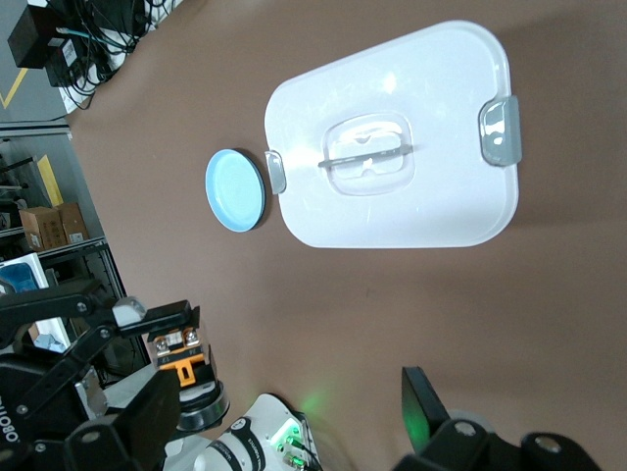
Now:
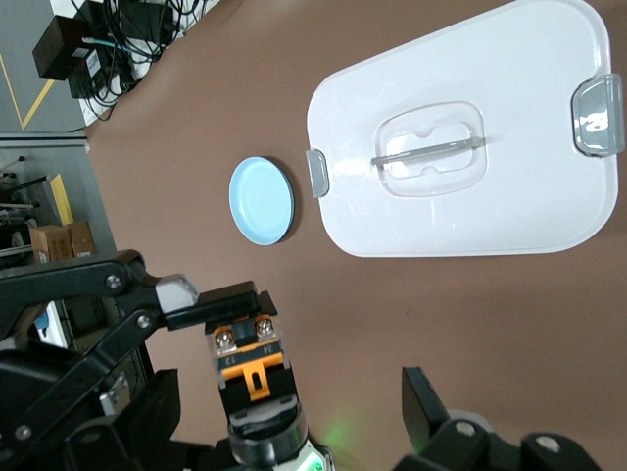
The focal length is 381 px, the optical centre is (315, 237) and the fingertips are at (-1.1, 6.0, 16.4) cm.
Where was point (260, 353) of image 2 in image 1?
[187, 354]
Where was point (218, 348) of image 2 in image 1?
[158, 351]
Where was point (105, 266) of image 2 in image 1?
[74, 297]
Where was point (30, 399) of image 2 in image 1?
[26, 387]
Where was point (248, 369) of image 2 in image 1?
[179, 365]
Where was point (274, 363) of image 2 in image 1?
[198, 360]
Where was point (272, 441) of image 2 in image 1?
[201, 412]
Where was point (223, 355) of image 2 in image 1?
[161, 356]
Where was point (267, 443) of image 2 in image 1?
[198, 414]
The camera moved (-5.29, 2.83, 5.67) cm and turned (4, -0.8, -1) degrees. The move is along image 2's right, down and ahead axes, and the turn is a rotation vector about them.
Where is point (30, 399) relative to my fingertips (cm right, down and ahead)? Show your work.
In image 1: (26, 387)
Lens distortion: too large to triangulate
Depth by eye ≈ 14.5 cm
Right of the camera ≈ -11.0 cm
Down from the camera ≈ 6.3 cm
From the fingertips = (right, down, depth) − fingertips = (-11.0, 6.3, 14.5) − (-1.1, 6.0, 16.4) = (-9.9, 0.3, -1.9) cm
Would the fingertips close on that exact spot? no
